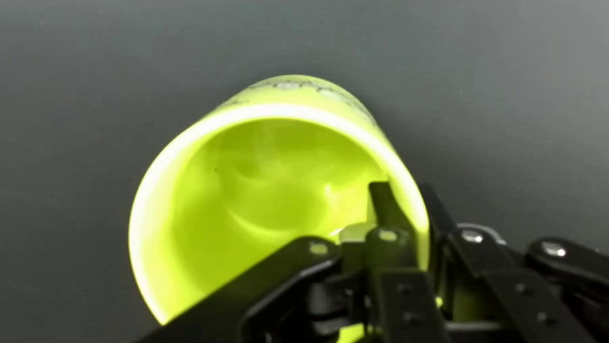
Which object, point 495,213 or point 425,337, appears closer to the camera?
point 425,337

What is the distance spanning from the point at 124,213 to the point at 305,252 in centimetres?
18.1

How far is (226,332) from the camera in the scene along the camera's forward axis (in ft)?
0.305

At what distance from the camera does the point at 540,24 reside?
223 mm

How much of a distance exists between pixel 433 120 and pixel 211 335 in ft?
0.586

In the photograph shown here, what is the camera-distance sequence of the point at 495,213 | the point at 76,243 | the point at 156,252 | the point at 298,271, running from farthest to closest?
the point at 76,243 → the point at 495,213 → the point at 156,252 → the point at 298,271

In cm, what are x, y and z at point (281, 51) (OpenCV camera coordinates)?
(-1.1, -5.8, 23.6)

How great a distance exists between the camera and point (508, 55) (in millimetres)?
229

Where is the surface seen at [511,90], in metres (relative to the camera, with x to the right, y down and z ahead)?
(0.099, -0.039, 0.234)

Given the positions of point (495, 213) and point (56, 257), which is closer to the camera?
point (495, 213)

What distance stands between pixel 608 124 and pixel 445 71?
8.4 cm

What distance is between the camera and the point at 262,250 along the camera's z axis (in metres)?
0.213

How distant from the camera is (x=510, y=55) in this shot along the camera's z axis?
0.229 m

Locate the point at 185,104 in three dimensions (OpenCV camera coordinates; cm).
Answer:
(-5.9, -3.4, 24.8)

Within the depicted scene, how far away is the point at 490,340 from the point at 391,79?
163mm

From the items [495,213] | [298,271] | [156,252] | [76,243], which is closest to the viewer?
[298,271]

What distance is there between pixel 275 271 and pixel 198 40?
159 millimetres

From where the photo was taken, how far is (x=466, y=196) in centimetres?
25.3

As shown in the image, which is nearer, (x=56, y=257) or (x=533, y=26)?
(x=533, y=26)

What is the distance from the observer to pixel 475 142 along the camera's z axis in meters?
0.243

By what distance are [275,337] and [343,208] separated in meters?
0.125

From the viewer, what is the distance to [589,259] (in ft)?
0.378

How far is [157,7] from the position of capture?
0.234m
